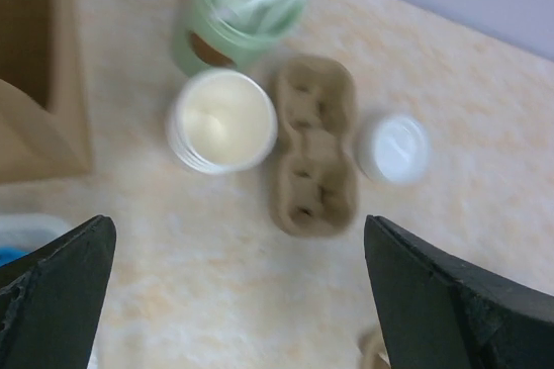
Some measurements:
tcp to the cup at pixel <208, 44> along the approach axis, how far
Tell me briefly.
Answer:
305 mm or so.
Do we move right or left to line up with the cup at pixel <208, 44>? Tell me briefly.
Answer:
Left for the cup at pixel <208, 44>.
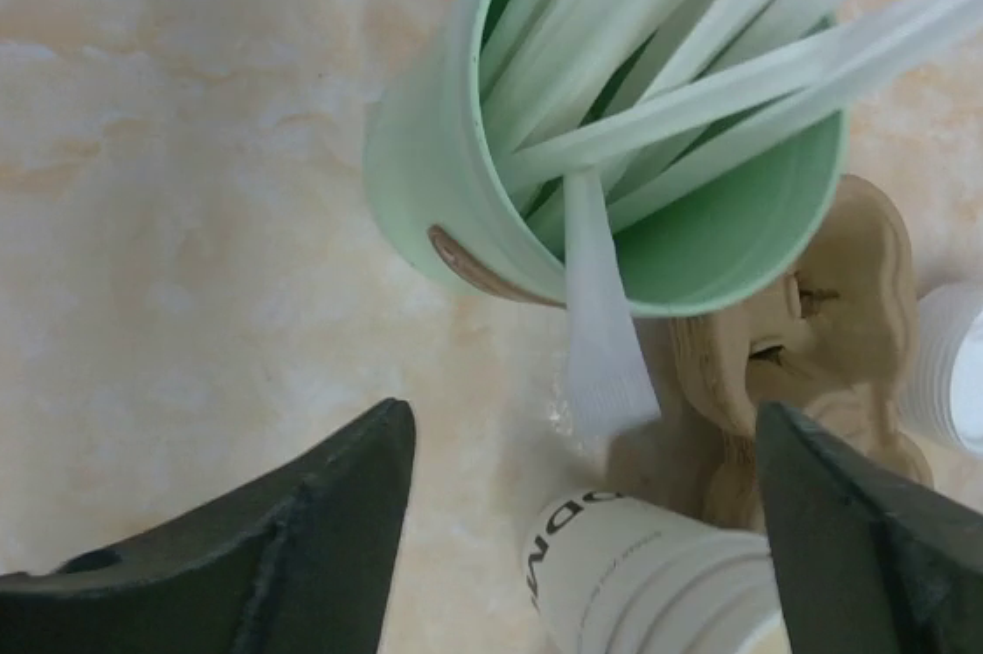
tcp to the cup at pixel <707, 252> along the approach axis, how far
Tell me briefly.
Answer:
77 mm or so.
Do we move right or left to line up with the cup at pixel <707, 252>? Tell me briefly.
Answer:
Right for the cup at pixel <707, 252>.
